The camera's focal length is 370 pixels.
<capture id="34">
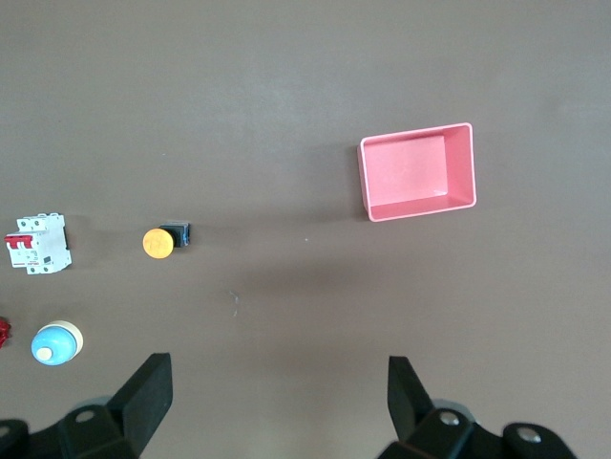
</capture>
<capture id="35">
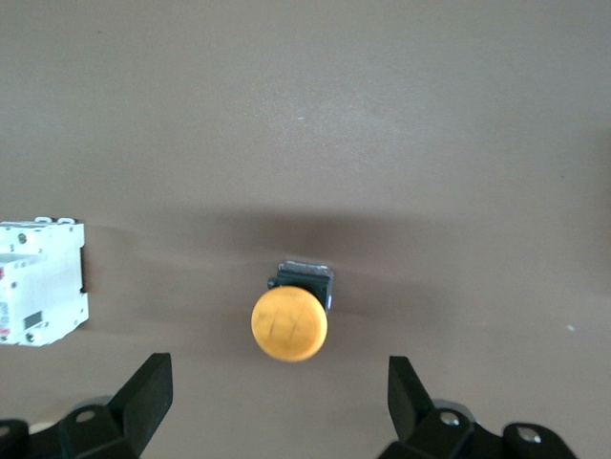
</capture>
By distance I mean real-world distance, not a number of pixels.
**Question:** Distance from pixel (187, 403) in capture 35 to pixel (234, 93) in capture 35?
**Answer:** 9.2 in

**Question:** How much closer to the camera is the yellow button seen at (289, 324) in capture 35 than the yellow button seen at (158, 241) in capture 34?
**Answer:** 11.1 in

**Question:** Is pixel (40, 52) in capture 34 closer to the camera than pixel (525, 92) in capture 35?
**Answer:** no

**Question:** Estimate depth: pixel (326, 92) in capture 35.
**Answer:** 9.6 in

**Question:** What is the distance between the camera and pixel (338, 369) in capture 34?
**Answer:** 23.8 in

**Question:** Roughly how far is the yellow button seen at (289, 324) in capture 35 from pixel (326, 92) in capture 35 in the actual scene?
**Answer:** 6.0 in

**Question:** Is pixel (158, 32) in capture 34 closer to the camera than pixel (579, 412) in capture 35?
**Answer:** no

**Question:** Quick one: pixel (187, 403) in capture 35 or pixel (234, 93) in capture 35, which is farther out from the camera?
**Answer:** pixel (187, 403) in capture 35

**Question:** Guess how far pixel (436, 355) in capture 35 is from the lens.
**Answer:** 10.5 in

